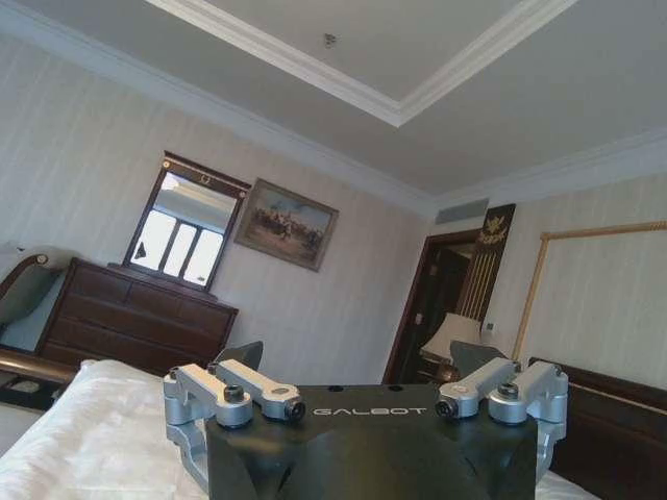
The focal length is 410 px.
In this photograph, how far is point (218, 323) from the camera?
301.0 centimetres

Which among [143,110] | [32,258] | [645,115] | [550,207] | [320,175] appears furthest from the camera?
[320,175]

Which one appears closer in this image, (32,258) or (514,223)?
(32,258)

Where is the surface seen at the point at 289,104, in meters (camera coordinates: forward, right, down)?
(3.170, -0.359, -1.173)

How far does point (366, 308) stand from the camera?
153.42 inches

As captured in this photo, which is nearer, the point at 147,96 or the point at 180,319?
the point at 180,319

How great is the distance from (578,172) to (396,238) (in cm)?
175.9

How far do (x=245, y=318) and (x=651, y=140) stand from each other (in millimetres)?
3045

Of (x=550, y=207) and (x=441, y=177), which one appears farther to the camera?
(x=441, y=177)

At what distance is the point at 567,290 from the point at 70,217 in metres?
3.494

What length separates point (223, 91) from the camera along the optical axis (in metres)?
3.272

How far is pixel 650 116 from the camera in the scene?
6.820 feet

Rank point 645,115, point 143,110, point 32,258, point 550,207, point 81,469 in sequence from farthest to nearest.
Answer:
point 143,110, point 550,207, point 32,258, point 645,115, point 81,469

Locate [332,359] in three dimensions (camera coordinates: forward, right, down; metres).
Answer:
(3.766, -0.025, 0.951)

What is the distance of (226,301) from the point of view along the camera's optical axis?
137.23 inches

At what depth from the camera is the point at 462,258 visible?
3894 mm

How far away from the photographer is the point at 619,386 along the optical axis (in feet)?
6.062

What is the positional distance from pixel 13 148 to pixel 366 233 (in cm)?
289.9

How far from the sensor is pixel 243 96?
10.645 feet

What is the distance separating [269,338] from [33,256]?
1831 millimetres

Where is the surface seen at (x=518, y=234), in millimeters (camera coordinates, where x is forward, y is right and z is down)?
(2906, 1297, -151)

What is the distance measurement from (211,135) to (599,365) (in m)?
3.196

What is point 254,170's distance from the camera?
3602mm
